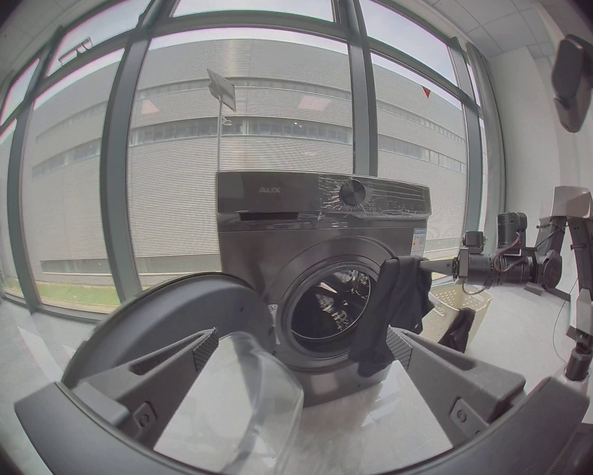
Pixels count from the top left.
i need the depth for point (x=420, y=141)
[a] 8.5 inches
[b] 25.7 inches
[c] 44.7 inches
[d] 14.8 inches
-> [c]
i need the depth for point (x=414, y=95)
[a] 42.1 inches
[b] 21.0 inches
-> [a]
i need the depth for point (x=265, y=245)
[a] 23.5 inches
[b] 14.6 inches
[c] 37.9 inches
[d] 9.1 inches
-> [b]
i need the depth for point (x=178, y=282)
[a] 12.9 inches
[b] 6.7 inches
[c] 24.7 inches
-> [b]
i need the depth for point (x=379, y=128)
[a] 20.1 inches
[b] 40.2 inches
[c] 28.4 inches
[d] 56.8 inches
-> [b]
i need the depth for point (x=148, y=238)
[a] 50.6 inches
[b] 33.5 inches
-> [b]
